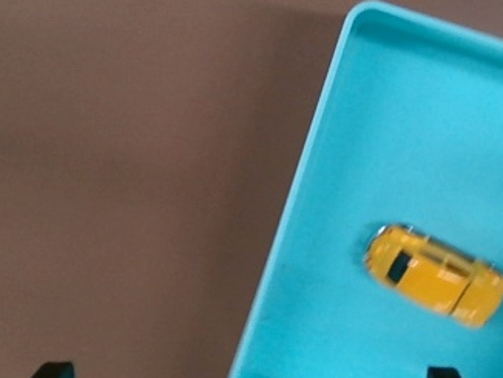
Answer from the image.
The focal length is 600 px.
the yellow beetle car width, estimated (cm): 4.9
